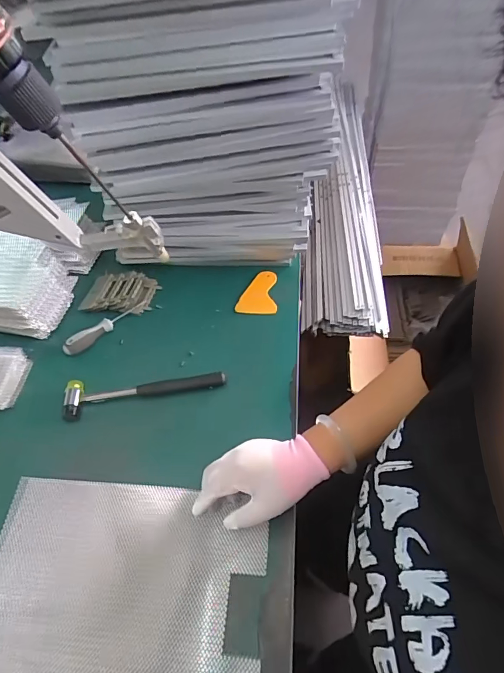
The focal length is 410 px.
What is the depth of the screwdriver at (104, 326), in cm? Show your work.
Edge pixels: (63, 352), (143, 302)
Actual size across the view ≈ 16.5 cm
Size in pixels = √((143 - 63)² + (352 - 302)²) = 94 px
Depth = focal length · actual size / size in pixels = 410 · 16.5 / 94 = 72.0 cm
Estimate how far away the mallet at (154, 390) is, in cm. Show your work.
Edge pixels: (62, 411), (223, 373)
Actual size across the view ≈ 25.7 cm
Size in pixels = √((223 - 62)² + (411 - 373)²) = 165 px
Depth = focal length · actual size / size in pixels = 410 · 25.7 / 165 = 63.9 cm
